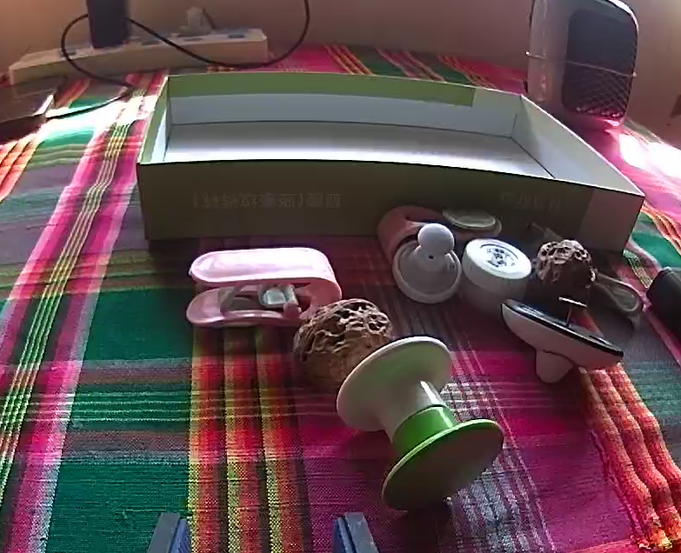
Question: Along the viewing direction, how far away is the surface at x=357, y=341?
[a] 6.0 inches [b] 2.8 inches
Answer: a

Question: Please tell me the depth of the green spool near x=415, y=417 as seen from the camera.
[a] 4.9 inches [b] 3.4 inches
Answer: a

Question: Tell me the distance from the camera to the surface at x=604, y=552.
[a] 3.1 inches [b] 4.8 inches
Answer: b

Question: How long would a straight line from the surface at x=357, y=341 to the surface at x=680, y=198 be?
[a] 6.8 inches [b] 60.8 inches [c] 29.3 inches [d] 14.1 inches
Answer: d

Question: what depth is the surface at x=203, y=76 at
[a] 12.4 inches [b] 17.9 inches
Answer: a

Question: Camera-wise, the surface at x=680, y=198 or the surface at x=640, y=94, which is closer?
[a] the surface at x=640, y=94 [b] the surface at x=680, y=198
Answer: b

Question: Are the camera and the surface at x=263, y=317 separated by more than 4.4 inches?
[a] Yes [b] No
Answer: a

